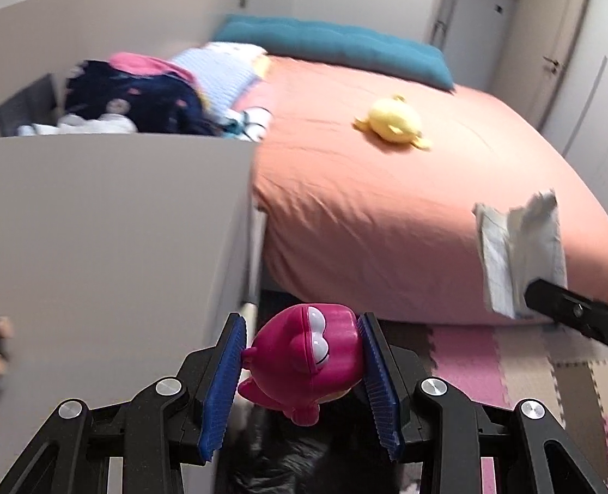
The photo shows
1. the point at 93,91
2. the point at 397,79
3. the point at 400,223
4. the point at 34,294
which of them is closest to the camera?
the point at 34,294

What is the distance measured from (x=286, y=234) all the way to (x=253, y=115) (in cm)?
36.4

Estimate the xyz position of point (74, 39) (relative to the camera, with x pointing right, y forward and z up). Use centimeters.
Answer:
(-52.4, 52.5, 47.5)

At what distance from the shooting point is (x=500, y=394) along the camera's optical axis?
0.949 meters

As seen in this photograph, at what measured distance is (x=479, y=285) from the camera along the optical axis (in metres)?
0.956

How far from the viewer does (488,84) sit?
10.569ft

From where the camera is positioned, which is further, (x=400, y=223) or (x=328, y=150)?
(x=328, y=150)

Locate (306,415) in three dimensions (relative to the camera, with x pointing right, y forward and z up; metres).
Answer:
(0.001, 0.112, -0.061)

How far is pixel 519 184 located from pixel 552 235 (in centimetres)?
112.2

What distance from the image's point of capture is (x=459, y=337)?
1104 mm

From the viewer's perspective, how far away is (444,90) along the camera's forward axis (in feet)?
5.704

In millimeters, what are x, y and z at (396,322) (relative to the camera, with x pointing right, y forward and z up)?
(323, 1124, -263)

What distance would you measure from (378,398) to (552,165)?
1.710m

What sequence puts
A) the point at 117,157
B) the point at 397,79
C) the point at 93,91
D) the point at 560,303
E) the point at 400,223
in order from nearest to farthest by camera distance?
1. the point at 560,303
2. the point at 117,157
3. the point at 93,91
4. the point at 400,223
5. the point at 397,79

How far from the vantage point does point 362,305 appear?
3.316ft

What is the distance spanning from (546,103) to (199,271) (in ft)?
9.580

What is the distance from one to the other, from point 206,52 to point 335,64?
3.056ft

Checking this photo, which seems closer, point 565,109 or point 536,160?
point 536,160

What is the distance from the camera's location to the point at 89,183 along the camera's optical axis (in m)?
0.301

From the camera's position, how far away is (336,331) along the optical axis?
10.8cm

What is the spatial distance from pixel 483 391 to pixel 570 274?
517 mm

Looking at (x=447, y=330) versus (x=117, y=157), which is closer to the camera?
(x=117, y=157)

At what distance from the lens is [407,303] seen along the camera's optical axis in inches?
39.58
